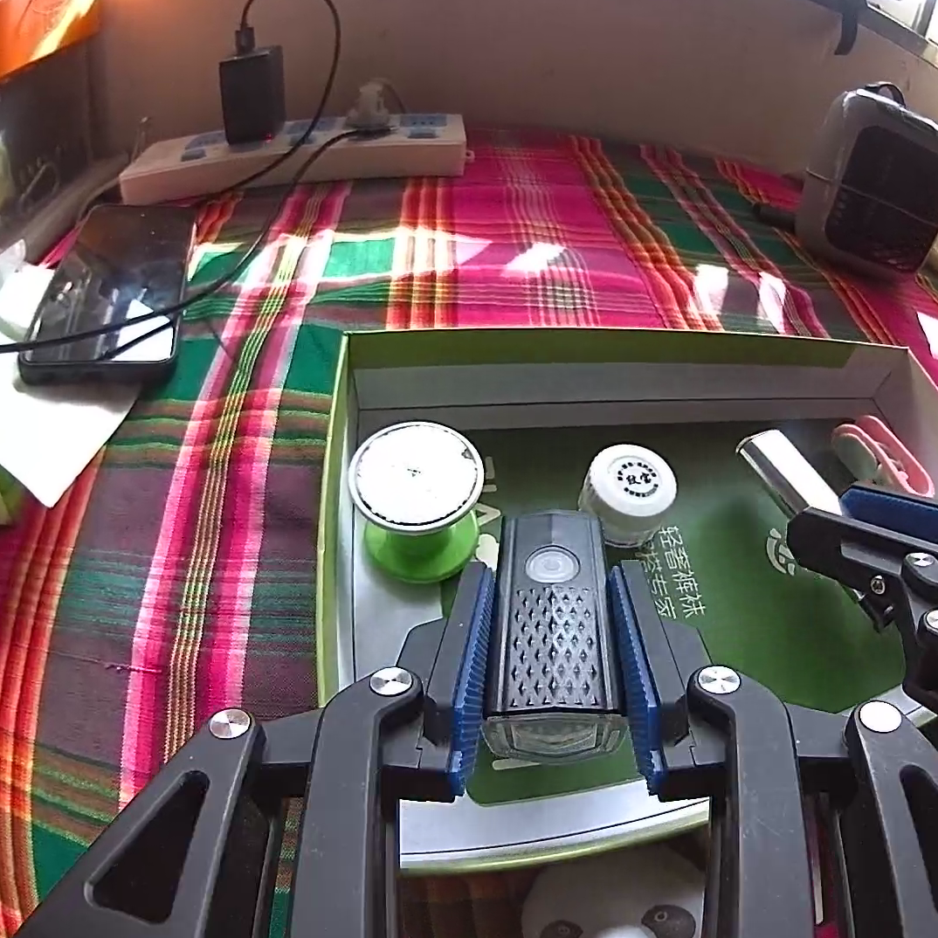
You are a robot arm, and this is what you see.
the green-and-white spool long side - 4.4 centimetres
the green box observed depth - 19.2 centimetres
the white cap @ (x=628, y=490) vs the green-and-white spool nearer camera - the green-and-white spool
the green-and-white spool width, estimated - 3.0 centimetres
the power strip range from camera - 30.8 centimetres
